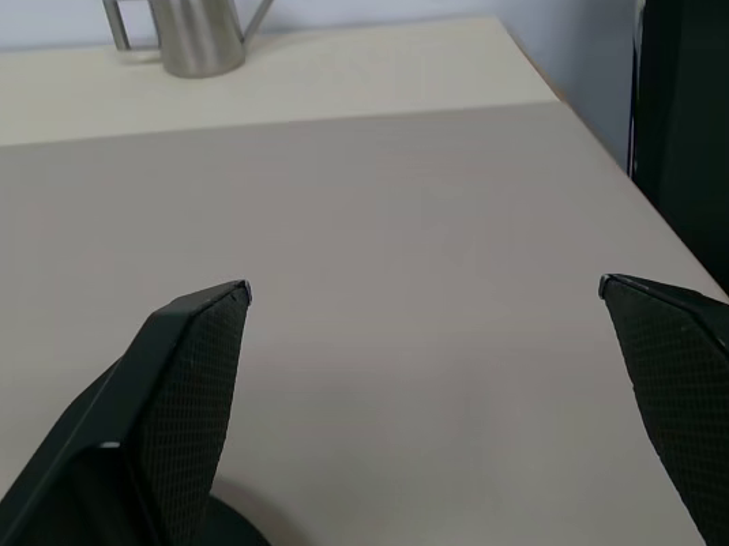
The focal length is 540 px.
By my estimate, the spot at <613, 228> is 0.309 meters from the camera.
The spot at <230, 545> appears at a camera distance of 0.182 meters.
The estimated depth of the spot at <131, 524> from the camera is 0.063 meters.
The camera is separated from the spot at <714, 494> by 0.072 meters.
The spot at <273, 539> is farther from the camera than the spot at <169, 353> by 0.115 meters.
Seen from the camera, the spot at <181, 409> lies at a depth of 0.071 meters.
Straight-line distance, the spot at <131, 524> to the spot at <273, 539>: 0.137 meters.
